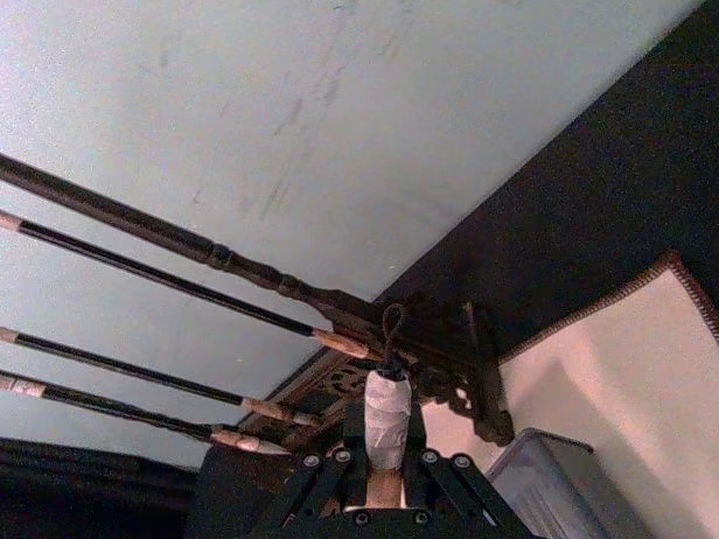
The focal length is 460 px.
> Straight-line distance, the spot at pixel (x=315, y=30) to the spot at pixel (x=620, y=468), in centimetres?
31.3 cm.
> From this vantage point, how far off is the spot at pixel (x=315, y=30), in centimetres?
30.7 cm.
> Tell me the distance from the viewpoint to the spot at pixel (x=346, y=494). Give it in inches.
5.6 in.
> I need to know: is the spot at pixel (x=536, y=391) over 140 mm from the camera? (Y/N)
Y.
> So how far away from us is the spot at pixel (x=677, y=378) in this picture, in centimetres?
21.5 cm.
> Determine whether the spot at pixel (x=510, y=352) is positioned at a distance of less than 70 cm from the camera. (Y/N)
Y.
